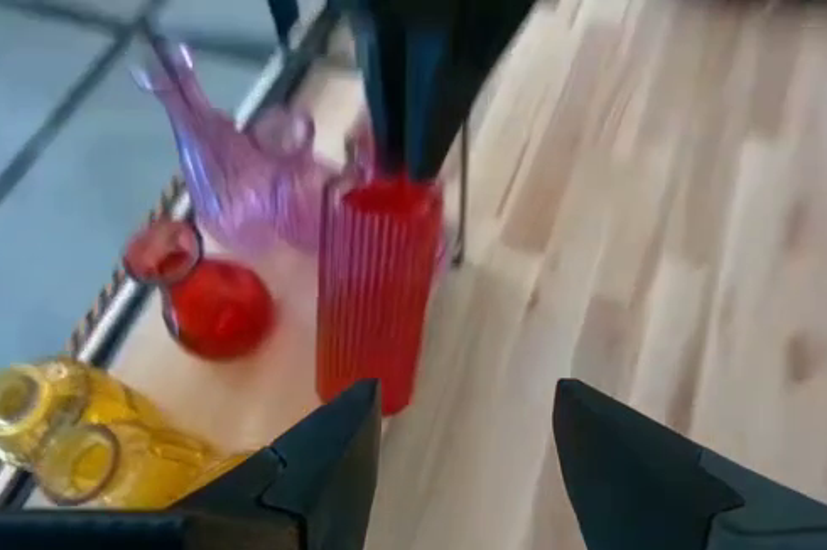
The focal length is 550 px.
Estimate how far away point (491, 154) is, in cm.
49.2
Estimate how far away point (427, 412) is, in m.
0.393
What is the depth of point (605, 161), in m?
0.481
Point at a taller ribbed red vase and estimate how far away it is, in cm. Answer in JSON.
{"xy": [382, 213], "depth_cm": 22.3}
